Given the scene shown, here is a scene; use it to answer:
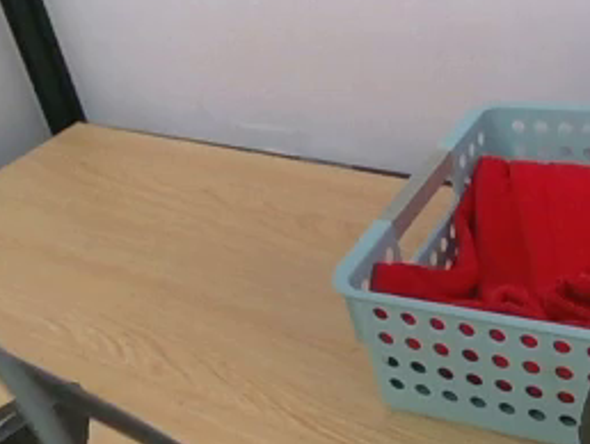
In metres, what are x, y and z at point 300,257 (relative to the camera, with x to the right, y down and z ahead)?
(0.005, 0.025, 0.614)

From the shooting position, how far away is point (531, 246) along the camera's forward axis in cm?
48.7

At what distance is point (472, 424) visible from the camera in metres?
0.442

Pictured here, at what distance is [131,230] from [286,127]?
16.6 centimetres

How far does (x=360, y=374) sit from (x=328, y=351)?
3.1cm

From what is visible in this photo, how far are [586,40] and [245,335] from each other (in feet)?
0.936

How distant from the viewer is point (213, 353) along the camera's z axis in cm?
54.3

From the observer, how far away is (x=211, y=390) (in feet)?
1.685

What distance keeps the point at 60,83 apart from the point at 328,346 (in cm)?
52.2

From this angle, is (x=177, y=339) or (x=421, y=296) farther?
(x=177, y=339)

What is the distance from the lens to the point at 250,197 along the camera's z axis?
701mm

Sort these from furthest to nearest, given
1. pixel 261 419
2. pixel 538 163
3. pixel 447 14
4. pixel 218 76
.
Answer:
pixel 218 76
pixel 447 14
pixel 538 163
pixel 261 419

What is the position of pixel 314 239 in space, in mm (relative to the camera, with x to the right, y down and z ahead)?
(14, 13, 630)

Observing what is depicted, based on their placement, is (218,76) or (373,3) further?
(218,76)

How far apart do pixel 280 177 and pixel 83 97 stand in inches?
12.07

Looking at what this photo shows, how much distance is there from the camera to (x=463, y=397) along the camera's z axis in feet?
1.403

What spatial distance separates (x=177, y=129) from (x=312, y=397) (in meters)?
0.439

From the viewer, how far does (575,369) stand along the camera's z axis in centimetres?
37.8

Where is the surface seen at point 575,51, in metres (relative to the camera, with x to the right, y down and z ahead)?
(0.182, -0.110, 0.580)

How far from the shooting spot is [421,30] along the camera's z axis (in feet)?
2.116

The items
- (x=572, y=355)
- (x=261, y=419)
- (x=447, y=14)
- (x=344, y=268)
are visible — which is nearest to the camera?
(x=572, y=355)

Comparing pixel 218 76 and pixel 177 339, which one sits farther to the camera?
pixel 218 76

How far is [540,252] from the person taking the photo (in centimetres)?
48.3
